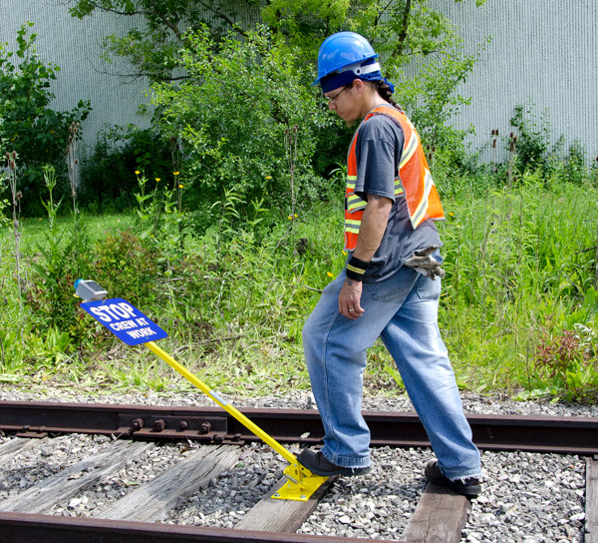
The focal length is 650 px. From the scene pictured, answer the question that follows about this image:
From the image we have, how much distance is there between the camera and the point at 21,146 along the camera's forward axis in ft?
61.7

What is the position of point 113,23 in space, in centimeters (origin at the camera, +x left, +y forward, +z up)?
(603, 2109, 804)

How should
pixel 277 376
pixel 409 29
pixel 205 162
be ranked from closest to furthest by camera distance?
pixel 277 376
pixel 205 162
pixel 409 29

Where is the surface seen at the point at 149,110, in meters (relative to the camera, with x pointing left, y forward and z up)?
(4.70, 20.52, 5.08)

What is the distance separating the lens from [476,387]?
4543mm

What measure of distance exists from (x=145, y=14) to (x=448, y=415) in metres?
19.5

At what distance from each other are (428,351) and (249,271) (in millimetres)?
3235

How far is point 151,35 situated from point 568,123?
12191 mm

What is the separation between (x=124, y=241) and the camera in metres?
5.88

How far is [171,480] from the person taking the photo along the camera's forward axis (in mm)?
3336

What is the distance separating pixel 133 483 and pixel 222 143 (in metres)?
5.45

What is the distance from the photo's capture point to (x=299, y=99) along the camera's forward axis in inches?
332

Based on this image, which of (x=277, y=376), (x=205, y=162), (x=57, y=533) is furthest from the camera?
(x=205, y=162)

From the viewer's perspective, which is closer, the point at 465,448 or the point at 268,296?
the point at 465,448

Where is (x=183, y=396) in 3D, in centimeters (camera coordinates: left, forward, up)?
(83, 469, -90)

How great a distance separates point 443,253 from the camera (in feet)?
20.4

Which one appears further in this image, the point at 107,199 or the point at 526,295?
the point at 107,199

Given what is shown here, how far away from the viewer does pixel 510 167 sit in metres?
5.71

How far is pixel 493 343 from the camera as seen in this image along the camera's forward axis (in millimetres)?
5047

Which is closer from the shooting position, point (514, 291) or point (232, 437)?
point (232, 437)

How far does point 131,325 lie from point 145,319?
120 millimetres

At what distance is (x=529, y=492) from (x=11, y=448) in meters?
2.94

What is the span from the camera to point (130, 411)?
4074 mm
